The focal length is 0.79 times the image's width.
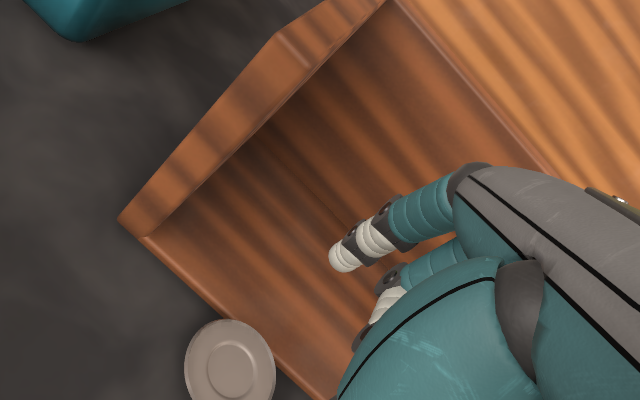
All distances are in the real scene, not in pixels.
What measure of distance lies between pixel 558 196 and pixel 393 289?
68 millimetres

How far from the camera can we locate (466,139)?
258 mm

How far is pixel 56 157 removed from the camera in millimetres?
216

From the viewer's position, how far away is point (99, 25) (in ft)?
0.821

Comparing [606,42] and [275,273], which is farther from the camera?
[606,42]

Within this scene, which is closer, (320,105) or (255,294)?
(255,294)

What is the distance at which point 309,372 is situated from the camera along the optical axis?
23.9 cm

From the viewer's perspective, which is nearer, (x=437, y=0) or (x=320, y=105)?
(x=320, y=105)

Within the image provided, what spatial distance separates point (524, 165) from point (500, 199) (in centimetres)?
17.7

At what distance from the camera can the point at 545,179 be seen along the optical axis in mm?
96

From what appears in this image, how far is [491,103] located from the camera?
24.9cm

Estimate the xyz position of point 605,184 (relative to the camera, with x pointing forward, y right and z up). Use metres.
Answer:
(0.492, 0.278, 0.015)

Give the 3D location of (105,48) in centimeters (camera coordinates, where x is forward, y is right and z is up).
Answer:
(26.5, -11.2, 7.9)

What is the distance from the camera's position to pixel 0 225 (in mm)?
187

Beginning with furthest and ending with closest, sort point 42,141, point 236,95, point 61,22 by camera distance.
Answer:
point 61,22
point 42,141
point 236,95

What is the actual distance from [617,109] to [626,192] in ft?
0.288

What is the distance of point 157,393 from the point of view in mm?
194

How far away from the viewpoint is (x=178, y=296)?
0.221m

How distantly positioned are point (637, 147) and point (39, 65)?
1.575ft

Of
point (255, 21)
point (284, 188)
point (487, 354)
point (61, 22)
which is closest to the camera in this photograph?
point (487, 354)

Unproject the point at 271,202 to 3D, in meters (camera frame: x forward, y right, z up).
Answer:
(0.281, -0.027, -0.001)

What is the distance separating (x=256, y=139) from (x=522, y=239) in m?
0.233

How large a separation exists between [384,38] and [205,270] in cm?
13.9
